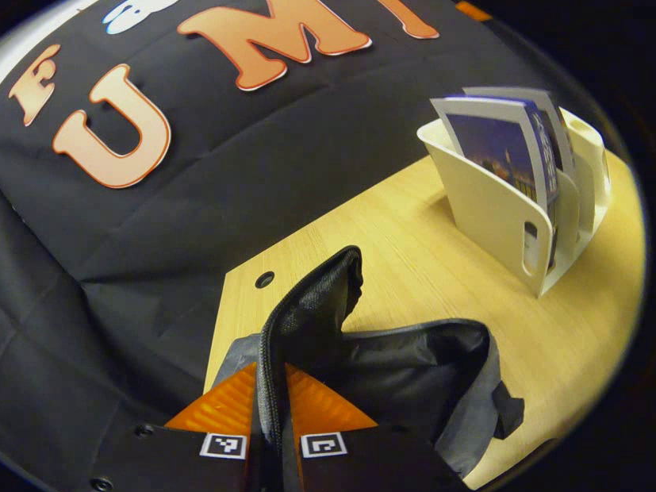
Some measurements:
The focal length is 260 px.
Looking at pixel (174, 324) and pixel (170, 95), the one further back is pixel (174, 324).
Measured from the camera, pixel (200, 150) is 49.4 cm away.
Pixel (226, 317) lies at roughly 53.9 cm from the camera.
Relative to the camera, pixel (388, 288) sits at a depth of 40.8 cm.
